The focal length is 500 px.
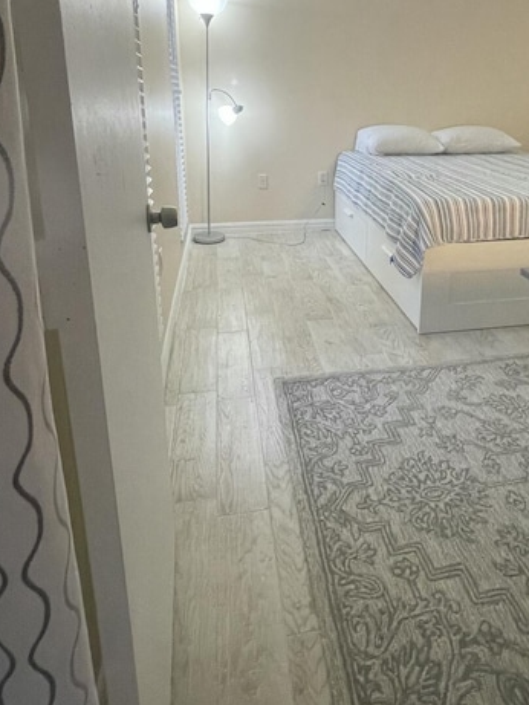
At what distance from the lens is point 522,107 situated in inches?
146

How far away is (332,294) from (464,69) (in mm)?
2332

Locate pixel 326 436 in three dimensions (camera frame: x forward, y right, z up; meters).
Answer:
(1.92, 0.24, -0.27)

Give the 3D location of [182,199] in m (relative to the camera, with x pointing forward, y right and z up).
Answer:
(3.19, -0.52, 1.00)

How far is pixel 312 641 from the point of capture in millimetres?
1331

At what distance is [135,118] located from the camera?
37.0 inches

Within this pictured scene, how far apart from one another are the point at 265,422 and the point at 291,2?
309cm

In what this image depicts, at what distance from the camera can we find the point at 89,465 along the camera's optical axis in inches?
25.4

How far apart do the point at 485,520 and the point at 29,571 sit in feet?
4.48

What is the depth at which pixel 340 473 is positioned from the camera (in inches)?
69.3

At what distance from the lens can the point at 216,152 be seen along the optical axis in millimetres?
3760

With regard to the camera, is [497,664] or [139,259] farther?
[497,664]

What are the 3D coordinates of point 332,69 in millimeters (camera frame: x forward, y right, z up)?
(3505, 516, 2204)

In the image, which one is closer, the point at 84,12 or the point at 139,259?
the point at 84,12

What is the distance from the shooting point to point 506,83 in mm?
3603

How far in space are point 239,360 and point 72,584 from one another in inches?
75.2

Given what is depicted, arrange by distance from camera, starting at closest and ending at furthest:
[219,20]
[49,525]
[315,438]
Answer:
[49,525], [315,438], [219,20]

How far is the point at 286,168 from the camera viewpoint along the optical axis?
3.85 m

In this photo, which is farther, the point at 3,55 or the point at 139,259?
the point at 139,259

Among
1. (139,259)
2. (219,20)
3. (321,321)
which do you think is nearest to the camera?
(139,259)

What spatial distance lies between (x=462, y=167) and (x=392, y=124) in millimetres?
923

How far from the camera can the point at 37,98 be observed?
1.47ft

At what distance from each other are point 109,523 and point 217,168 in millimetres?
3553
